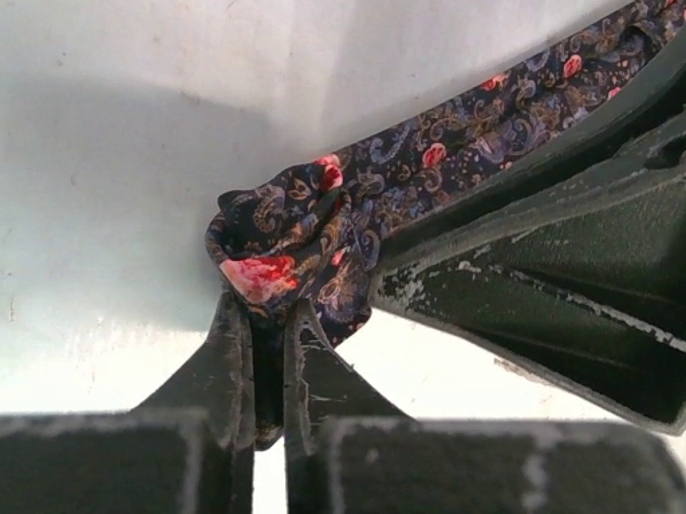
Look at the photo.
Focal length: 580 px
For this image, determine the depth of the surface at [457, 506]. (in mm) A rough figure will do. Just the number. 33
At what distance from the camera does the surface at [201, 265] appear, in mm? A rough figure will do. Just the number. 170
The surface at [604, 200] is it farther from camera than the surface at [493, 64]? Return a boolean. False
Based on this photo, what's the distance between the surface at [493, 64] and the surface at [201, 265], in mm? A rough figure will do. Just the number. 143
